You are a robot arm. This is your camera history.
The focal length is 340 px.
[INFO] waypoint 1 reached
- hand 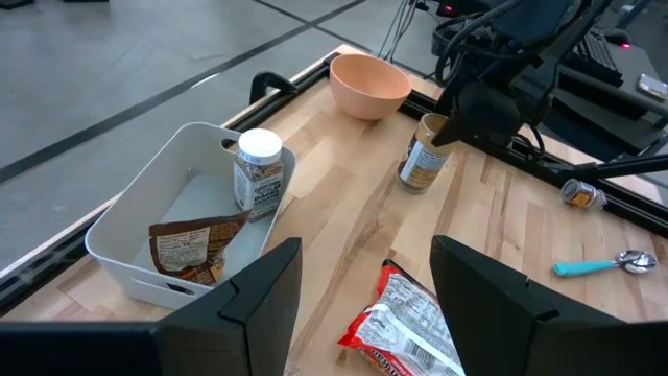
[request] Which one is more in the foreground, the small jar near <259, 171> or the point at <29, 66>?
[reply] small jar near <259, 171>
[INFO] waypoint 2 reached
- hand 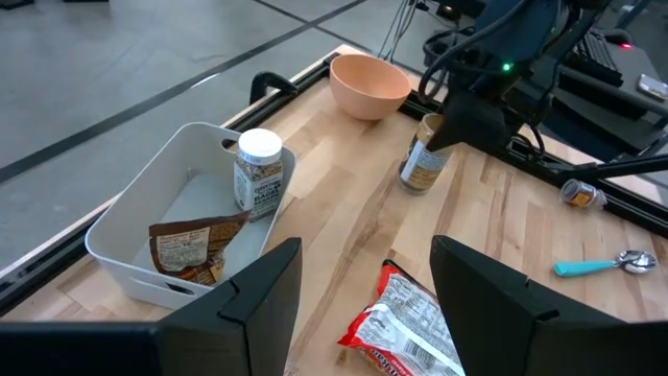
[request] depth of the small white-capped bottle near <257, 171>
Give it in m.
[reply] 0.354
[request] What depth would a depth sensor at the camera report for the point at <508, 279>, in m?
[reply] 0.074
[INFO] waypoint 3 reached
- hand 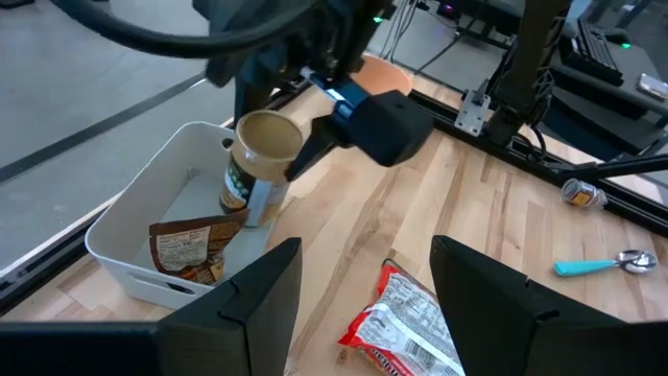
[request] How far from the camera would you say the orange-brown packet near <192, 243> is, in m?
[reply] 0.281
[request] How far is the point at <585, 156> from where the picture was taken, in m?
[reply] 0.704
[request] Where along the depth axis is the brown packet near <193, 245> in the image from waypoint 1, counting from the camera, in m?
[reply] 0.282
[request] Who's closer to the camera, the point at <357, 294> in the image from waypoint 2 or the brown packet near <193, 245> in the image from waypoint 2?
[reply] brown packet near <193, 245> in the image from waypoint 2
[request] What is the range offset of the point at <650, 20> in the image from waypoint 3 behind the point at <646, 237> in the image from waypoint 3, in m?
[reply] 1.251
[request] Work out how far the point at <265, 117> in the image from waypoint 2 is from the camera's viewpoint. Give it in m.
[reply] 0.560
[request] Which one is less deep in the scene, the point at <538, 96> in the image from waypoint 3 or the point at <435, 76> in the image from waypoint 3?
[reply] point at <538, 96> in the image from waypoint 3
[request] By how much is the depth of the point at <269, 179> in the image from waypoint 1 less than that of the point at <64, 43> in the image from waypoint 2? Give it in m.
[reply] 1.691
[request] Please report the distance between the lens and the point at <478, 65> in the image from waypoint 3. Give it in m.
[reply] 3.081
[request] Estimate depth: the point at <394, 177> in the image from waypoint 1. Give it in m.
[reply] 0.538
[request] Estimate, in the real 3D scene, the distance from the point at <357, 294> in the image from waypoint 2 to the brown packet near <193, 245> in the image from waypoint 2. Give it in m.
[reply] 0.191
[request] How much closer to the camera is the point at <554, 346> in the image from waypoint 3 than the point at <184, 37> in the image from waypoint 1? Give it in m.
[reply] 2.364
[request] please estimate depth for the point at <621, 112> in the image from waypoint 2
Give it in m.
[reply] 0.918
